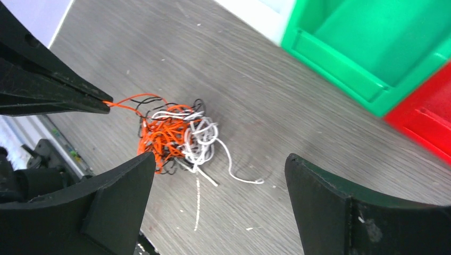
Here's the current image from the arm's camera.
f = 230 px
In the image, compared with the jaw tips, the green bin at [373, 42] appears higher.
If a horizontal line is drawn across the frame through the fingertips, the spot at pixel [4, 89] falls above it.
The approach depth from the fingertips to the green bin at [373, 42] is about 5in.
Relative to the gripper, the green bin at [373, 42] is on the right.
